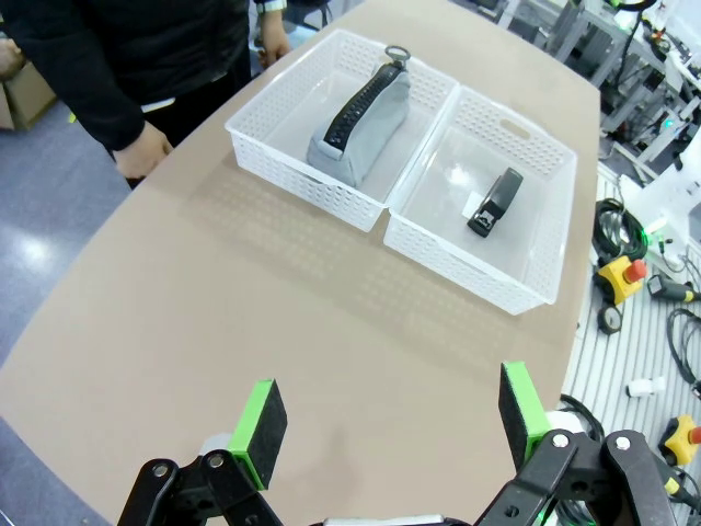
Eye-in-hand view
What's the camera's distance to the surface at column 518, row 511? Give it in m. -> roughly 0.07 m
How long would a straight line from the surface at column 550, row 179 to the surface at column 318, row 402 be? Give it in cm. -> roughly 50 cm
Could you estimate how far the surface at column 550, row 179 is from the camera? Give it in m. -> roughly 0.58 m
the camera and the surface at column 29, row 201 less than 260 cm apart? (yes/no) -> yes
